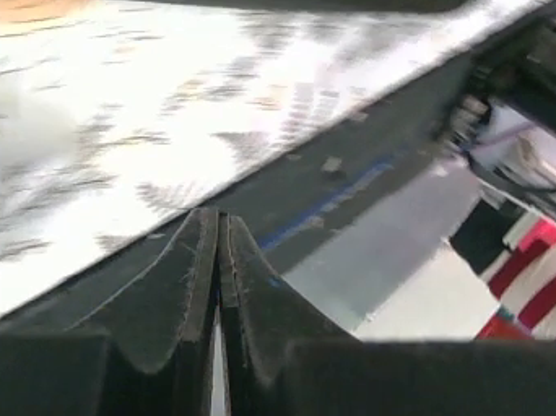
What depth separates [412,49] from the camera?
0.938 feet

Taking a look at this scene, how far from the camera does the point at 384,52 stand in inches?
10.32

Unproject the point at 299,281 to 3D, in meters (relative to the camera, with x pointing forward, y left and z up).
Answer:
(0.426, -0.013, -0.047)

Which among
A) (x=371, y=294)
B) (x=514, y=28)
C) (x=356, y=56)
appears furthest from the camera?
(x=371, y=294)

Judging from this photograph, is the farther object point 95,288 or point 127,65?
point 95,288

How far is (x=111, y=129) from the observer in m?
0.155

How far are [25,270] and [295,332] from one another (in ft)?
0.366

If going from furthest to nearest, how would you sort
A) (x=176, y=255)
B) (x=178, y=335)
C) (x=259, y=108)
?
(x=259, y=108) > (x=176, y=255) > (x=178, y=335)

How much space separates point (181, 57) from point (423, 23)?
0.151 meters

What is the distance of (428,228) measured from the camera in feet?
2.402

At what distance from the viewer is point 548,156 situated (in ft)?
2.421

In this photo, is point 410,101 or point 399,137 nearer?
point 410,101

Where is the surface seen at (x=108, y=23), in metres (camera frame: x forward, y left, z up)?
(0.129, 0.036, 0.039)

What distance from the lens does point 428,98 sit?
14.27 inches

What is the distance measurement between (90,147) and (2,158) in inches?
1.00

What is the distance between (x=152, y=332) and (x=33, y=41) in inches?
2.66

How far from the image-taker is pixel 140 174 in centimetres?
18.1

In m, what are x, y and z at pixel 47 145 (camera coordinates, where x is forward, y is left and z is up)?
(0.141, 0.052, 0.014)

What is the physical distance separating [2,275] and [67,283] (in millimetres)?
32

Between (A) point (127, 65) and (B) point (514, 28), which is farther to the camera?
(B) point (514, 28)

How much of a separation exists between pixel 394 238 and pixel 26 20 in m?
0.511

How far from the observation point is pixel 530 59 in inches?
17.49

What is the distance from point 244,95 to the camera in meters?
0.196
